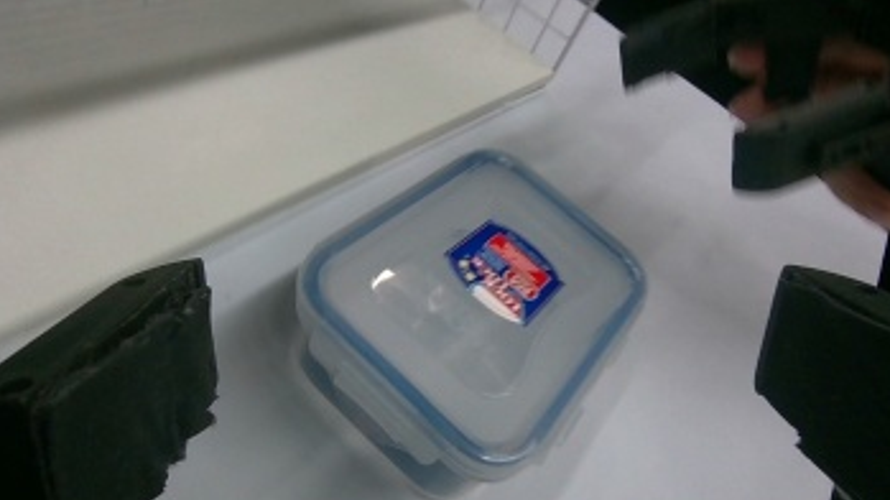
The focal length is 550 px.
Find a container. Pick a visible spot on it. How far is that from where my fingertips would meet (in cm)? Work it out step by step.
Where the fingertips would meet: at (483, 294), depth ≈ 11.2 cm
Container: at (473, 307), depth ≈ 17.9 cm
Ahead = object depth − fingertip depth = 17.9 − 11.2 = 6.7 cm
Right of the fingertips ≈ 0.3 cm
Down from the fingertips ≈ 0.8 cm
Distance = √(ahead² + right² + down²) = √(6.7² + 0.3² + 0.8²) = 6.8 cm
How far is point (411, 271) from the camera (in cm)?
18.0
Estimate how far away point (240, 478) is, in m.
0.172
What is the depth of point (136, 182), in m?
0.208
